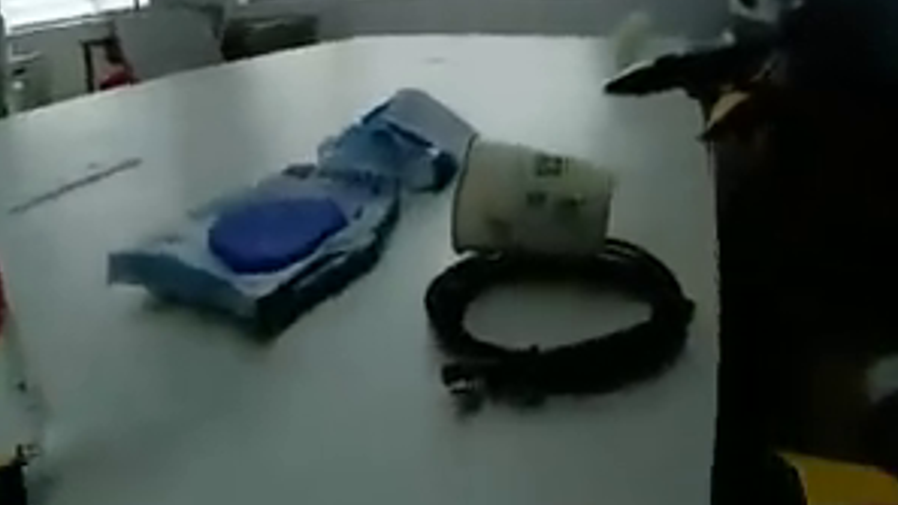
the cup how wide
Reply in plain English.
Roughly 5.5cm.
What's the biggest dimension of the cup? Reply in plain English.
Around 8.1cm long.
I want to know how far the cup is from the camera. Reply in plain English.
It's about 33.5cm away.
